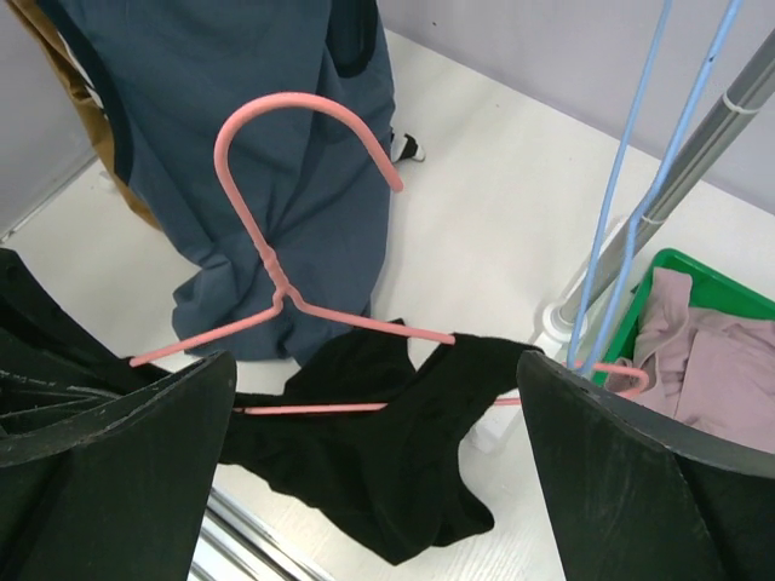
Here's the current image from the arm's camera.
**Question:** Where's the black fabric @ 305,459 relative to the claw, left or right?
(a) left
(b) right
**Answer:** (a)

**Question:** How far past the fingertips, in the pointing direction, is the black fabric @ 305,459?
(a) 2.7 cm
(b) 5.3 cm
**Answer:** (b)

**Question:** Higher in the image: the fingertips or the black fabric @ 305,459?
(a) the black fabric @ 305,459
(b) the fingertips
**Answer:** (b)

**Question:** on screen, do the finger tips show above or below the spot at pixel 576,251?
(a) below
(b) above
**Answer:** (a)

